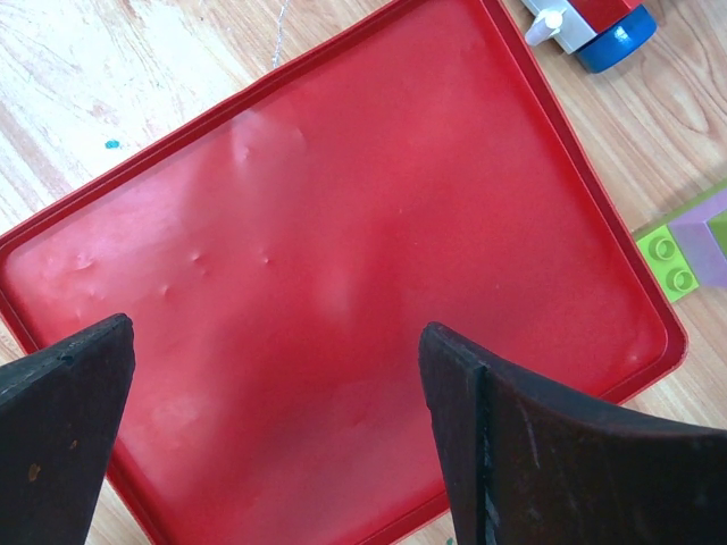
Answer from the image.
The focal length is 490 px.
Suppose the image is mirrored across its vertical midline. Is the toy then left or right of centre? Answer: Left
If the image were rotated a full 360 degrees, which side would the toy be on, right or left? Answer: Right
